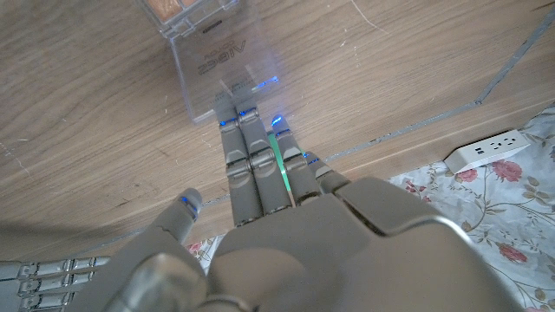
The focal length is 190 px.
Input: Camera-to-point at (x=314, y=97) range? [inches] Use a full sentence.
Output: In camera coordinates, the point at (x=314, y=97) has a depth of 9.6 inches.
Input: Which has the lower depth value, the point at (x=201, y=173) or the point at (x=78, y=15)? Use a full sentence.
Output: Of the point at (x=201, y=173) and the point at (x=78, y=15), the camera is closer to the point at (x=78, y=15).
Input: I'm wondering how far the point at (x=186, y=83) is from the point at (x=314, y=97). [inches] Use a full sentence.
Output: The distance of the point at (x=314, y=97) from the point at (x=186, y=83) is about 5.7 inches.
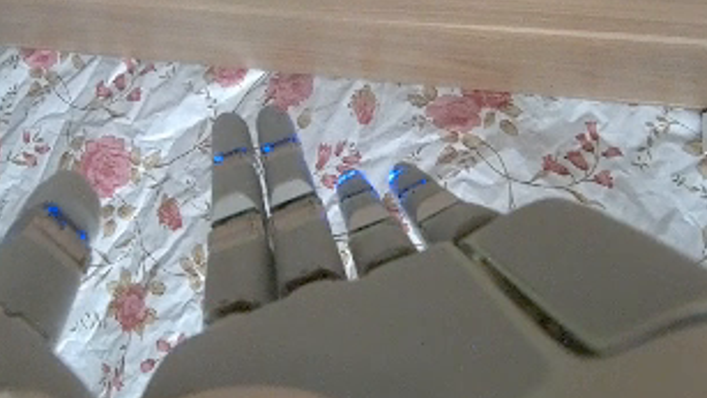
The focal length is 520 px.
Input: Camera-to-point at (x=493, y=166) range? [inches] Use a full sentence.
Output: In camera coordinates, the point at (x=493, y=166) has a depth of 23.7 inches.
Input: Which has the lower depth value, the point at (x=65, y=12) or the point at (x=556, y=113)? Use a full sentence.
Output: Of the point at (x=65, y=12) and the point at (x=556, y=113), the camera is closer to the point at (x=65, y=12).
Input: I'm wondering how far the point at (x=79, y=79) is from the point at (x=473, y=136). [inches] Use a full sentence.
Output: The distance of the point at (x=473, y=136) from the point at (x=79, y=79) is about 20.9 inches.
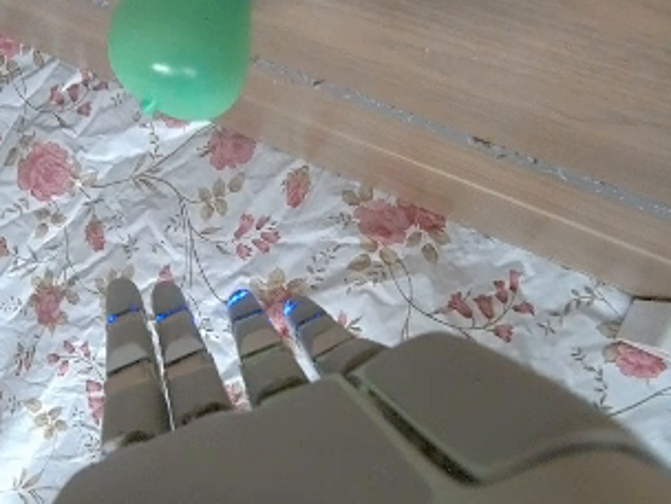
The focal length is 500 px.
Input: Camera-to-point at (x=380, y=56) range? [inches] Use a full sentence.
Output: In camera coordinates, the point at (x=380, y=56) has a depth of 11.6 inches.
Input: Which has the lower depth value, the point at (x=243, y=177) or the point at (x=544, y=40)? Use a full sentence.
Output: Of the point at (x=243, y=177) and the point at (x=544, y=40), the camera is closer to the point at (x=544, y=40).
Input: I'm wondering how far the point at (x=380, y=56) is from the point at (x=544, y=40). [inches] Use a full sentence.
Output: The distance of the point at (x=544, y=40) from the point at (x=380, y=56) is about 3.3 inches.
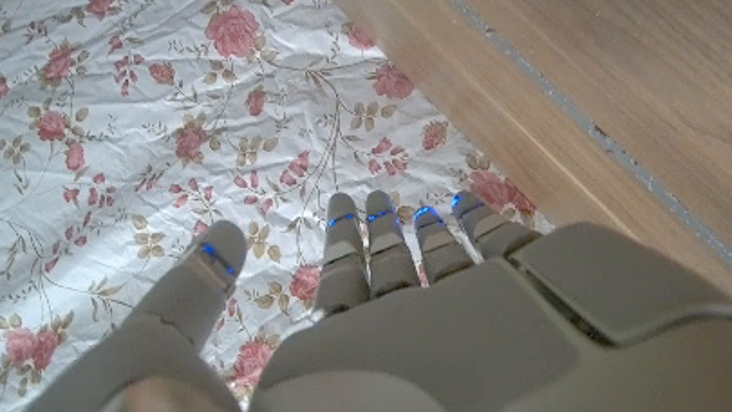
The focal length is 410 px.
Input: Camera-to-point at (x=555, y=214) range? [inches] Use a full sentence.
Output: In camera coordinates, the point at (x=555, y=214) has a depth of 20.0 inches.
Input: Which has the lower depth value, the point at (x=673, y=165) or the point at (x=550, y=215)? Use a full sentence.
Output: Of the point at (x=673, y=165) and the point at (x=550, y=215), the camera is closer to the point at (x=673, y=165).
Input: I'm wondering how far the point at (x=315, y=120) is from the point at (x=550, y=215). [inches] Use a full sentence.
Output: The distance of the point at (x=550, y=215) from the point at (x=315, y=120) is about 13.9 inches.
